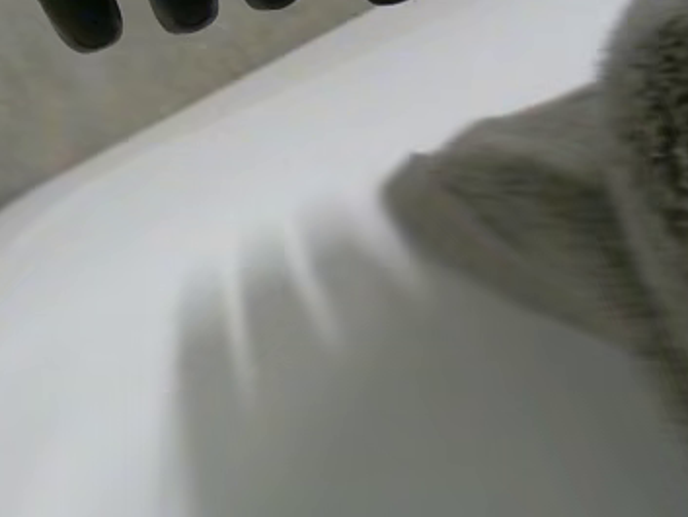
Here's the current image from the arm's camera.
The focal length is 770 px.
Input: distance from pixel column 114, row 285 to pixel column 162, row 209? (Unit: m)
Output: 0.072
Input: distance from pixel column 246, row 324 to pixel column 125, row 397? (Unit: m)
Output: 0.048
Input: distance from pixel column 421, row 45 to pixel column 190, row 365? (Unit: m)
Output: 0.273
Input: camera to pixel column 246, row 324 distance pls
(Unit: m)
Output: 0.272
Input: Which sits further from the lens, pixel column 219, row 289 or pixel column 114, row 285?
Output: pixel column 114, row 285
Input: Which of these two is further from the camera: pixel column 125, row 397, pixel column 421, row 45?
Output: pixel column 421, row 45
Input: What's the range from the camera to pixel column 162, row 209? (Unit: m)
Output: 0.421
